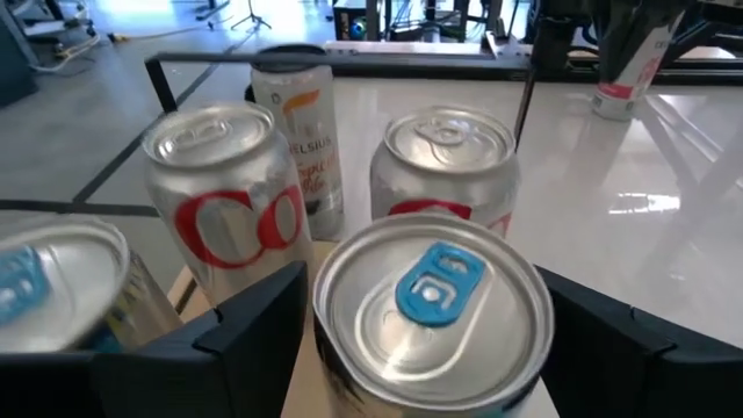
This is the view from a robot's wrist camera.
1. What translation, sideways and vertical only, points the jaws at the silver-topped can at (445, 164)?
right: 1.7 centimetres, up: 2.3 centimetres
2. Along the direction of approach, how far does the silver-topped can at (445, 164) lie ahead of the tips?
4.7 centimetres
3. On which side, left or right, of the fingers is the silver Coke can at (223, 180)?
left
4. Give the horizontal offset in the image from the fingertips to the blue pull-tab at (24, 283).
left: 9.1 centimetres
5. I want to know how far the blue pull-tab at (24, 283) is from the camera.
8.6 centimetres
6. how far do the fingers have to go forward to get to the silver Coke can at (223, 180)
4.6 centimetres
